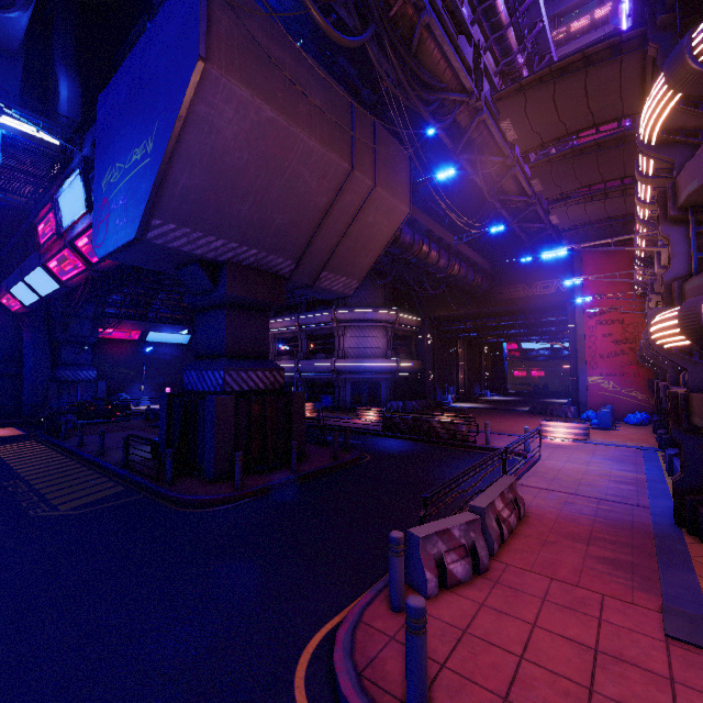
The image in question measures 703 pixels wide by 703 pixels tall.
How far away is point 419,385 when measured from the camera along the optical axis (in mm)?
36344

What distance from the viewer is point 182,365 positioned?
40.9 meters

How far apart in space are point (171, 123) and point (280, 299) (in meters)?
6.71

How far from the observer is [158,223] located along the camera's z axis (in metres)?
10.3

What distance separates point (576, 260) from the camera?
2625 cm

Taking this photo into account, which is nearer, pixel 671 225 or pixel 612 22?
pixel 671 225

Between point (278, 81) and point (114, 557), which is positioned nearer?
point (114, 557)

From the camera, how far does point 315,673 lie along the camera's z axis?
4281mm

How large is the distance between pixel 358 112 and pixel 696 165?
1055 centimetres

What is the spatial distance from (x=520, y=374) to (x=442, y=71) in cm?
7357

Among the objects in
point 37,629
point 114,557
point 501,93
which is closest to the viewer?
point 37,629

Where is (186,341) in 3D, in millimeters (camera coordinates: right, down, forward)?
(-19283, -1217, 41000)

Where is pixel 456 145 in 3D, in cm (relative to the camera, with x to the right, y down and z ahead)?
(504, -989, 1688)

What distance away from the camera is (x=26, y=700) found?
3.95 metres

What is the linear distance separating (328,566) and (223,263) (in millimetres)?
10184

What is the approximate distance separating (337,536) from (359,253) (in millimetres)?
12009

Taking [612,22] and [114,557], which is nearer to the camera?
[114,557]

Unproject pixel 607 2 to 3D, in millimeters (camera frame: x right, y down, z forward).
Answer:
(23396, -31812, 32062)

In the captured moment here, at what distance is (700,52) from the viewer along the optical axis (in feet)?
19.6

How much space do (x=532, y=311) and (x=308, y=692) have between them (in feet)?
114

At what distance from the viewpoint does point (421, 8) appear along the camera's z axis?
33.4 feet

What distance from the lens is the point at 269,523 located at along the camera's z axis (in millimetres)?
8562

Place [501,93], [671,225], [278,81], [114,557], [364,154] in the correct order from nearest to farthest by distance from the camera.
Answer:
[114,557] < [671,225] < [278,81] < [501,93] < [364,154]
